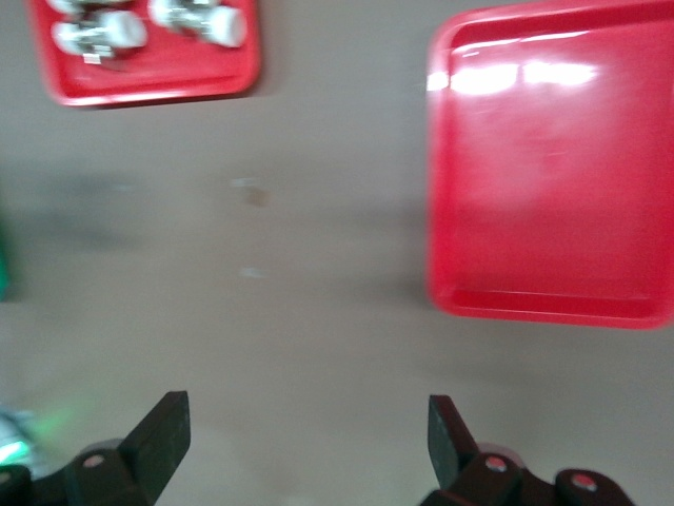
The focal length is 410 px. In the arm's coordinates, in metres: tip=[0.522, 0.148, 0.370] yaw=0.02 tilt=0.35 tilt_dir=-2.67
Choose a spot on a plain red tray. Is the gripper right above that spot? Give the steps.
Plain red tray: at (551, 95)
Spot straight below the gripper: (420, 226)
Offset right in the picture ≈ 0.132 m
Offset up in the picture ≈ 0.148 m
Picture right, in the arm's axes = (cos(yaw), sin(yaw)) = (cos(0.02), sin(0.02)) = (1.000, 0.020)
Picture up, in the arm's axes = (-sin(yaw), cos(yaw)) = (-0.020, 1.000)
Move = offset right × picture right + offset up × picture up = 0.132 × (1.000, 0.020) + 0.148 × (-0.020, 1.000) = (0.129, 0.151) m
Target = tip + move = (0.522, 0.148) + (0.129, 0.151) = (0.651, 0.299) m
Distance to move = √(0.129² + 0.151²) = 0.199 m
Lined up (within 0.02 m)? 0.199 ≥ 0.02, so no
